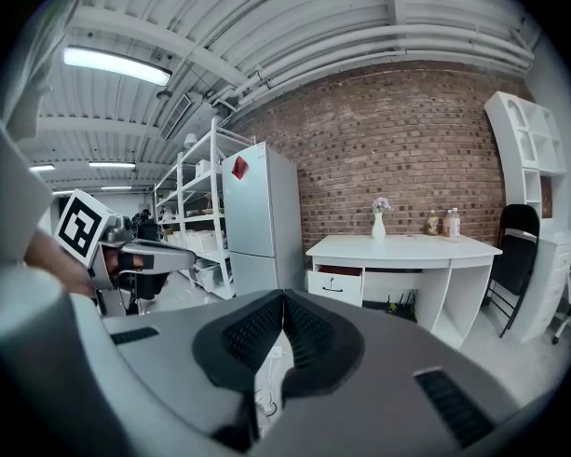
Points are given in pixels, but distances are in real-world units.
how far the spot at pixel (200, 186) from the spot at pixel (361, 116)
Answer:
Between the spot at pixel (200, 186) and the spot at pixel (361, 116), the distance is 2.00 m.
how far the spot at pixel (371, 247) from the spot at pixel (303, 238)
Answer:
Between the spot at pixel (371, 247) and the spot at pixel (303, 238), the distance is 0.81 m.
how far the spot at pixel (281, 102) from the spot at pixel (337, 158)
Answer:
Between the spot at pixel (281, 102) and the spot at pixel (337, 158), the distance is 1.11 m.
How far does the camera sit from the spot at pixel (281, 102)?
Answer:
The spot at pixel (281, 102) has a depth from the camera of 1.44 m.
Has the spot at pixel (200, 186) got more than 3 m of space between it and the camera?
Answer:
nope
